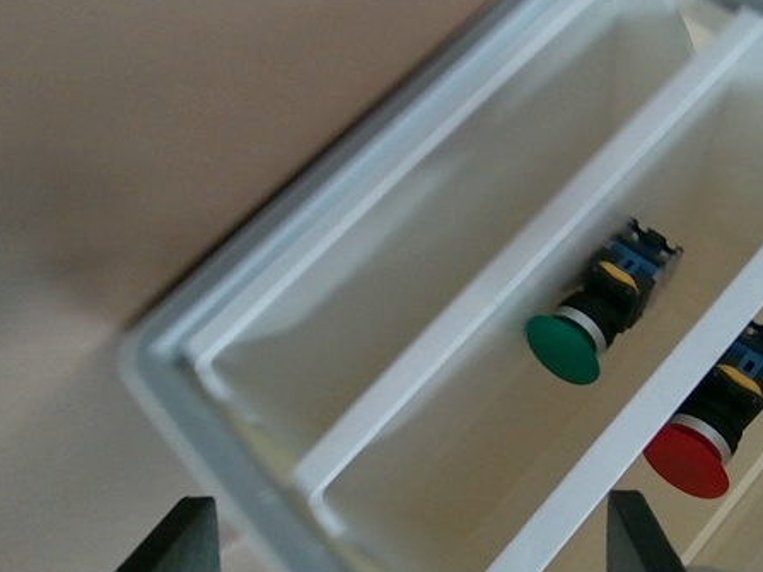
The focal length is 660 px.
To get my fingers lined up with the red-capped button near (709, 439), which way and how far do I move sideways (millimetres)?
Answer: Right 108 millimetres.
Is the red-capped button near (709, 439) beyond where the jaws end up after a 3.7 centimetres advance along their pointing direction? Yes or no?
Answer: Yes.
